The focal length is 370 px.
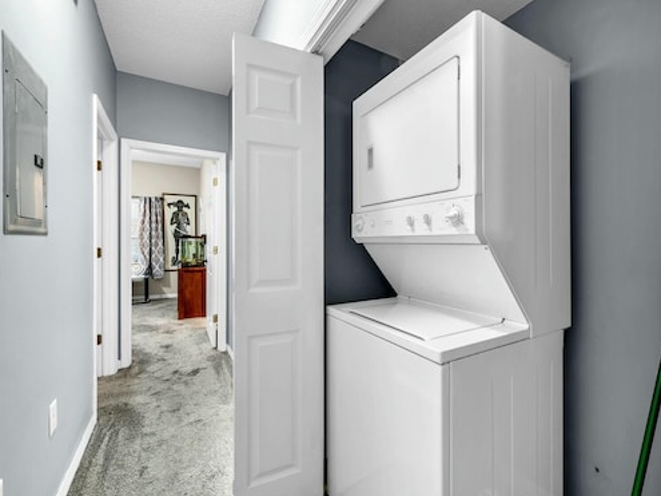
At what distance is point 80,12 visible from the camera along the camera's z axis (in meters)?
2.16

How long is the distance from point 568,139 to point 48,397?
2.46 metres

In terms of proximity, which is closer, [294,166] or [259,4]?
[294,166]

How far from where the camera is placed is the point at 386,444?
4.35 feet

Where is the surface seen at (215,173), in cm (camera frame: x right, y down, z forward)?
(-126, -83, 415)

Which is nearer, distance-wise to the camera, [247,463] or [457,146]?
[457,146]

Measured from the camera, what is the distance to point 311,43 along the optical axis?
163cm

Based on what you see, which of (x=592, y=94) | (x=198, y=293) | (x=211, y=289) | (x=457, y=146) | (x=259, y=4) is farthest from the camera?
(x=198, y=293)

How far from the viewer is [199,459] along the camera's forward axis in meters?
2.09

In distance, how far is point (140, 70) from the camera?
3.40 m

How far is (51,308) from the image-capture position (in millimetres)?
1691

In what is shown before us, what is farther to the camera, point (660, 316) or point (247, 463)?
point (247, 463)

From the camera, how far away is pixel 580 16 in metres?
1.53

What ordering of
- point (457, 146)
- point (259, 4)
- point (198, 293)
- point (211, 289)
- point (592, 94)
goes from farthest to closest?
1. point (198, 293)
2. point (211, 289)
3. point (259, 4)
4. point (592, 94)
5. point (457, 146)

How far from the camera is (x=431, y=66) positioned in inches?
52.9

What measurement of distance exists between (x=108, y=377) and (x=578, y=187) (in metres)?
3.74

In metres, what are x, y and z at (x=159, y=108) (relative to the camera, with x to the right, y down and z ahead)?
(-1.61, -1.31, 3.59)

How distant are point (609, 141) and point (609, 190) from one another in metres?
0.20

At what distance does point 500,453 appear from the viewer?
1.20 metres

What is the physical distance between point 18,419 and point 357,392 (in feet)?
3.98

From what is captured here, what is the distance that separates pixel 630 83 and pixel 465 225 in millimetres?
901

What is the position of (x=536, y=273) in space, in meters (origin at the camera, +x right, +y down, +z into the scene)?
(0.77, 0.10, 1.35)

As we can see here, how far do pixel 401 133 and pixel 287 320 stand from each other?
0.95 metres
